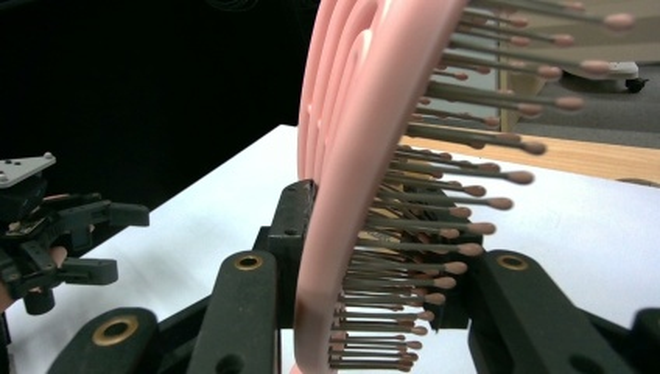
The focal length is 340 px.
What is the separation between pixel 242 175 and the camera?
55.9 cm

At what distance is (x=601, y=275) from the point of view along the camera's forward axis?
257 mm

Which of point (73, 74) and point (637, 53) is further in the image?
point (637, 53)

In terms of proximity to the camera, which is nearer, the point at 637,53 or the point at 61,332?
the point at 61,332

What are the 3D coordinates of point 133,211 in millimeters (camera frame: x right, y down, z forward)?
(-218, 27, 374)

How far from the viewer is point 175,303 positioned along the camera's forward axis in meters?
0.363

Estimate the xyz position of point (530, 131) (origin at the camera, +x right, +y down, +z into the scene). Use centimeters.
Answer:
(87.2, -23.9, 146.2)

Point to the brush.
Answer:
[343, 155]

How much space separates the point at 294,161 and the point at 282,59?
1.122 m

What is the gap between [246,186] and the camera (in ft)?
1.724

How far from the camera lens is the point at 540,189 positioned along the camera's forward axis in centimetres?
34.6

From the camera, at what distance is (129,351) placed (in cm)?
5.1

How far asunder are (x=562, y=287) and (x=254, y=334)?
11.26 inches

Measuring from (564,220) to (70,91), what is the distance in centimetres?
116.7

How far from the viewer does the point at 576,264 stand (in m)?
0.270

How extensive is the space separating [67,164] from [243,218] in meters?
0.821

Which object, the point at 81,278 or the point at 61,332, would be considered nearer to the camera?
the point at 81,278

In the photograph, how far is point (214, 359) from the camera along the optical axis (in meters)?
0.048
